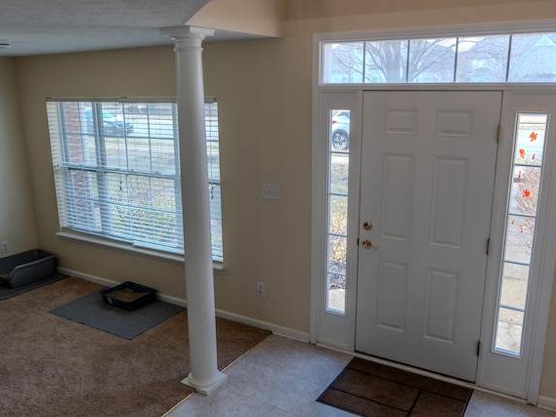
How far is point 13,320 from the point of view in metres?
4.24

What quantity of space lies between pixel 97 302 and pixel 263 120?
2.25 meters

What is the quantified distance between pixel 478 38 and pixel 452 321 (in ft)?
5.68

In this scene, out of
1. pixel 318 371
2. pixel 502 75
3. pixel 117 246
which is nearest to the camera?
pixel 502 75

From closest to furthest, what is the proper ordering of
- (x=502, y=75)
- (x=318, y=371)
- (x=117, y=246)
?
(x=502, y=75)
(x=318, y=371)
(x=117, y=246)

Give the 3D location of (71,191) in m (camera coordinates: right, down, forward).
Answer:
(-2.02, -0.16, 5.07)

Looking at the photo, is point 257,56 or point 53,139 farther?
point 53,139

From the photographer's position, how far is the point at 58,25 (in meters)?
2.70

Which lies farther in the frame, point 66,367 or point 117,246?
point 117,246

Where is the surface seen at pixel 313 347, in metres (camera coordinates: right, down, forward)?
(0.26, 1.02, 3.80)

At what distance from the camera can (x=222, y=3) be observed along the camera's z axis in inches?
114

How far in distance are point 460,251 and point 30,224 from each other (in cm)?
427

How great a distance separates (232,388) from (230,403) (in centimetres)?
16

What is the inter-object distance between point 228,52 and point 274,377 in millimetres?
2296

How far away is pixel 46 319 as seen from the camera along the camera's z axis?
4.26 meters

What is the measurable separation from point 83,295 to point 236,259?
1.63 metres

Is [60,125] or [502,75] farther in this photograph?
[60,125]

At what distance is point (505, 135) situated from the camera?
2914 mm

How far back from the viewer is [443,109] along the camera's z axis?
307 centimetres

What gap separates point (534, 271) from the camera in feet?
9.73

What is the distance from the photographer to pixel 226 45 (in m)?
3.72

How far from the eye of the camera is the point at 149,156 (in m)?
4.41

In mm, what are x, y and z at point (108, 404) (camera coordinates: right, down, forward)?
(-1020, 1185, 3116)
